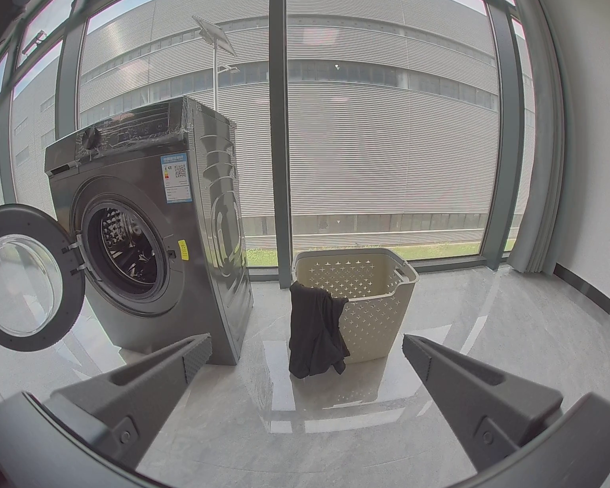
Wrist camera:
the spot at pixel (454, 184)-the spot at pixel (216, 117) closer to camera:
The spot at pixel (216, 117).
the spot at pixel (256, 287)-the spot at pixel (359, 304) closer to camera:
The spot at pixel (359, 304).
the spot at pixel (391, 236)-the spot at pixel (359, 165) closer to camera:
The spot at pixel (359, 165).
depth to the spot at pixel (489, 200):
113.5 cm.
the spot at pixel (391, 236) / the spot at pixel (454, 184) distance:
52.8 cm.
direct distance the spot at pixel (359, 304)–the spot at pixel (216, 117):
68.3 cm.
